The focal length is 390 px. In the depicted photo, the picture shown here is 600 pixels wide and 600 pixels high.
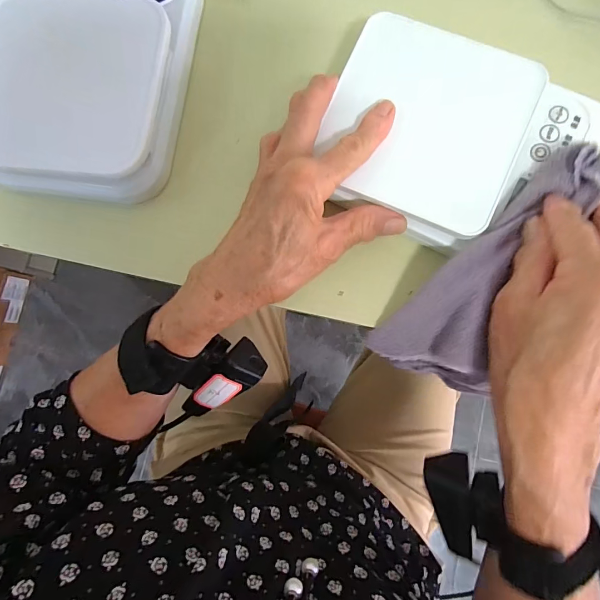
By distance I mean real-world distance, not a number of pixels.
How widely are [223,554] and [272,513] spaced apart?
0.207 ft

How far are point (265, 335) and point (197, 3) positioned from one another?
1.242 ft

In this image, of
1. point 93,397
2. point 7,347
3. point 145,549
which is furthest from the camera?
point 7,347

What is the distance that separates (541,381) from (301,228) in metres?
0.148

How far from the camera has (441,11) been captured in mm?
306

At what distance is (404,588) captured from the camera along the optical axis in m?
0.256

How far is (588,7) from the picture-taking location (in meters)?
0.286

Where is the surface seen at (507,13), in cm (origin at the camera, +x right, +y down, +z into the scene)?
(16.5, -22.7, 29.9)

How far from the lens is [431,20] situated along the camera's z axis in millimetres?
308

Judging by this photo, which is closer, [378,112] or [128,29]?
[378,112]

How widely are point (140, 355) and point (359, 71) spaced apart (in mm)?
234

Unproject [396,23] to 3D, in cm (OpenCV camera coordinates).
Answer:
(6.4, -18.4, 25.2)

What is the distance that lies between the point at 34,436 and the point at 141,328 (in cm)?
11.1

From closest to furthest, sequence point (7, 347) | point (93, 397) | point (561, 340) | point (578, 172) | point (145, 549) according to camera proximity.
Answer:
point (561, 340) → point (145, 549) → point (578, 172) → point (93, 397) → point (7, 347)

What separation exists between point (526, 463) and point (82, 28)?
1.302 ft

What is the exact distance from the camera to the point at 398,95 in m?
0.254

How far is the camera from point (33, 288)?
1.087 metres

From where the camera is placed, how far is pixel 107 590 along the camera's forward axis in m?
0.191

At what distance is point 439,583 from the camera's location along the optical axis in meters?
0.398

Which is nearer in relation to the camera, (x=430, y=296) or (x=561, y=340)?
(x=561, y=340)

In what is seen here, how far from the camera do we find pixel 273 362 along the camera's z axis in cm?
54.2

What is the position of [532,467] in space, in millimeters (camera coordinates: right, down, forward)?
(122, 88, 200)

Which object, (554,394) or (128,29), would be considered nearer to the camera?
(554,394)
